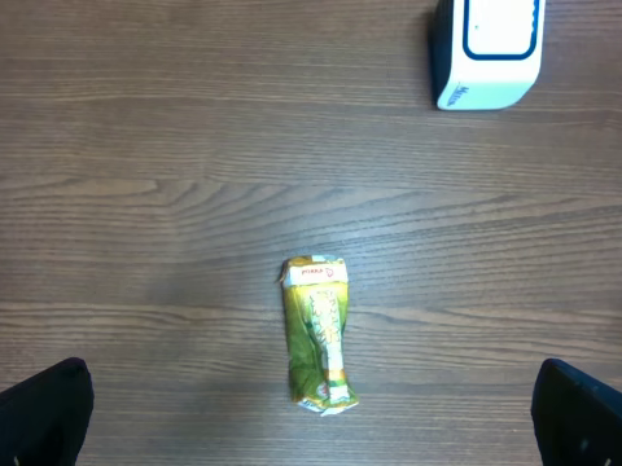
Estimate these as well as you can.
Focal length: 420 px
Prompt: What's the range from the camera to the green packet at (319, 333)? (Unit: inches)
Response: 14.1 inches, roughly.

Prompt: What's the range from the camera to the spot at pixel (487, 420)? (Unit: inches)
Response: 16.1 inches, roughly.

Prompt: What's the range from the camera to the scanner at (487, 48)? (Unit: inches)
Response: 15.5 inches, roughly.

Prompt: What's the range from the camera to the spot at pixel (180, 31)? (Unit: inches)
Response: 17.3 inches, roughly.

